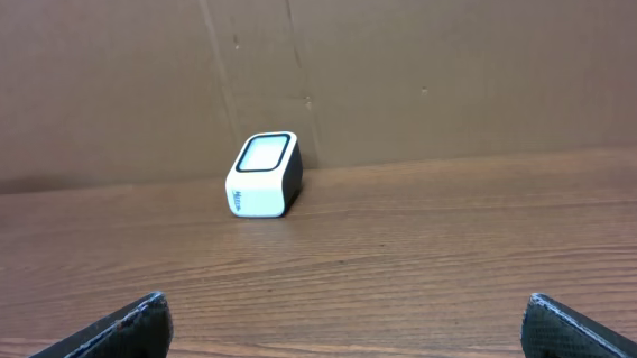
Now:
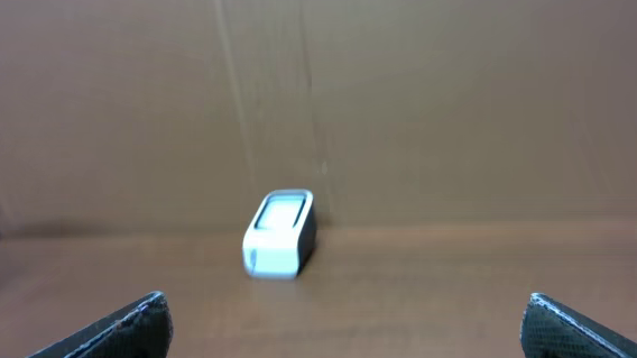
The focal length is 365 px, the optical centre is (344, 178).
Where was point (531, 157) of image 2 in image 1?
[525, 87]
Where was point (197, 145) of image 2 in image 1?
[172, 86]
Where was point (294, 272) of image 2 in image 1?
[280, 211]
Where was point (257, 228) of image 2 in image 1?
[239, 170]
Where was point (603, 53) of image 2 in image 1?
out of view
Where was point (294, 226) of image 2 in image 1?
[277, 166]
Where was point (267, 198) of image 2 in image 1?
[249, 140]
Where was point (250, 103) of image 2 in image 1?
[225, 37]
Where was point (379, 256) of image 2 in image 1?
[368, 194]
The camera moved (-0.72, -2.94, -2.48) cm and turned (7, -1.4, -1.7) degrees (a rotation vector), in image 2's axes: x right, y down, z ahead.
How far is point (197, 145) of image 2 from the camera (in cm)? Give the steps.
Same point in image 1: (172, 86)
Lens distortion: small
With the camera's turn undone = (172, 86) rotated by (-7, 1.4, 1.7) degrees = (189, 128)
Shift in y = 128 - 145 = -17 px
Pixels from centre = 128 - 178 = -50 px
Depth = (focal length * move down - pixels from centre * move ahead) / shift = (365 * (-2.94) - (-50) * (-2.48)) / (-17) = (-1073.1 - 124) / (-17) = -1197.1 / (-17) = 70.4 cm
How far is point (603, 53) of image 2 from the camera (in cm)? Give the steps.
Same point in image 1: out of view, so can't triangulate
Estimated depth: about 51.4 cm
